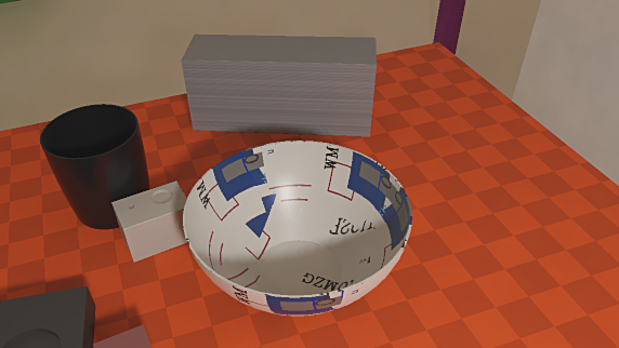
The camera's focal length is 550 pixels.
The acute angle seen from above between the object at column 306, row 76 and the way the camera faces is 86°.
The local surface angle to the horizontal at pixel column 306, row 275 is 0°.
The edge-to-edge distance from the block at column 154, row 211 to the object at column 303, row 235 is 24 mm.
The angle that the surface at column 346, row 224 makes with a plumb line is 43°.
